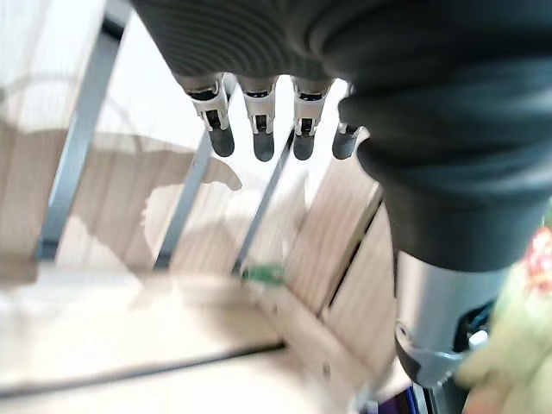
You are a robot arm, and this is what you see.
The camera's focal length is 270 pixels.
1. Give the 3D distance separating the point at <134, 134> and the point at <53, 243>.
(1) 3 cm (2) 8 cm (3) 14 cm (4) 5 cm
2
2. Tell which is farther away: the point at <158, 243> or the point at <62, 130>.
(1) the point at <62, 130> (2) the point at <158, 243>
2
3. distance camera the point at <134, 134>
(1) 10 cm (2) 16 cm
2
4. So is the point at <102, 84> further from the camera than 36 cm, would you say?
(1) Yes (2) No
2
